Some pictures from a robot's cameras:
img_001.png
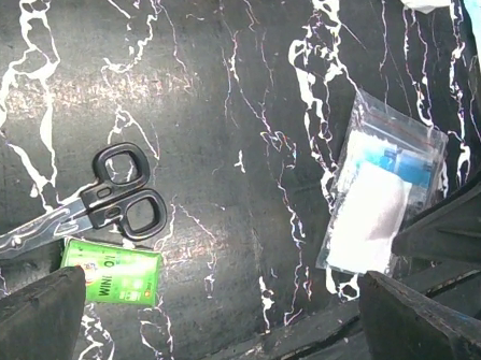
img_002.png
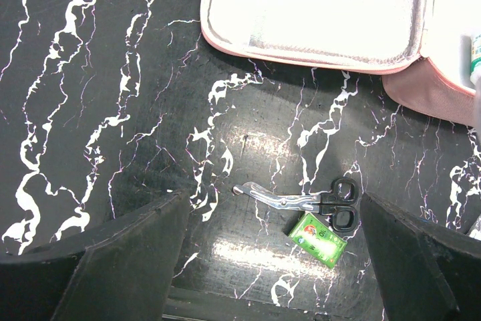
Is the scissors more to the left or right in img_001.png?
left
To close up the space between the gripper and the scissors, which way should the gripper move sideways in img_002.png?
right
